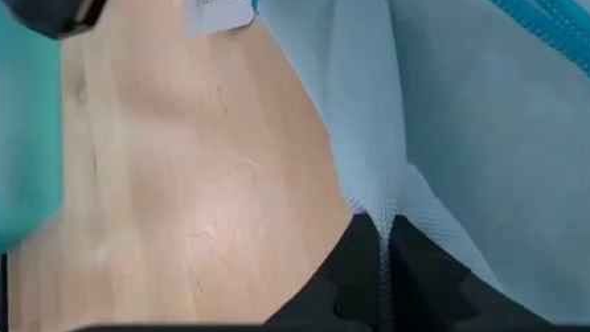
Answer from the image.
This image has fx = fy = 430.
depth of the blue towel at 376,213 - 10cm.
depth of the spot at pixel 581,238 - 12cm.
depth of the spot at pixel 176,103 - 30cm.
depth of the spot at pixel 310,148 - 20cm.
